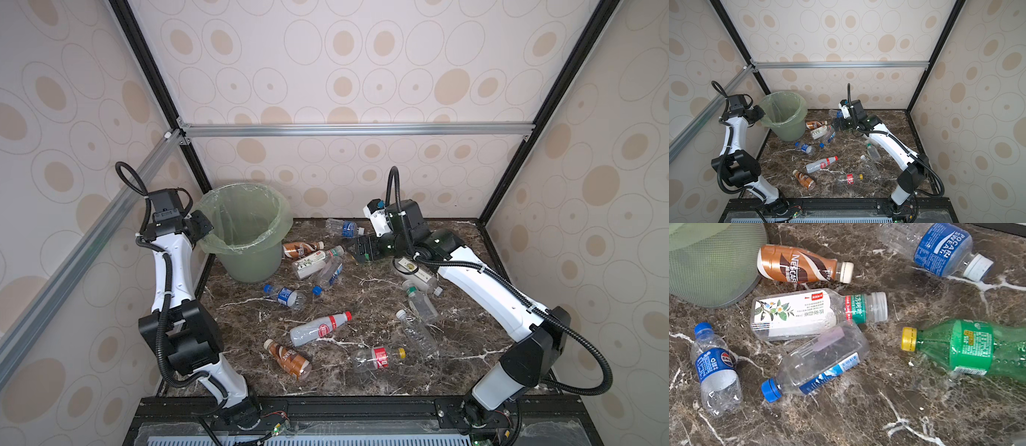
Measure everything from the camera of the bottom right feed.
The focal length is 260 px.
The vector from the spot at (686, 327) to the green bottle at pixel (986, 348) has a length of 48.4cm.
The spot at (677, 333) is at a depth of 45.3cm.
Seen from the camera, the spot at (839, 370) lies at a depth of 36.1cm.
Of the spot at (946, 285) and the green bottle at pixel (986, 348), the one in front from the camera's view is the green bottle at pixel (986, 348).
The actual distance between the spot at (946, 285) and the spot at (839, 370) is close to 20.7cm.
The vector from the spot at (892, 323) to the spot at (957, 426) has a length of 15.0cm.
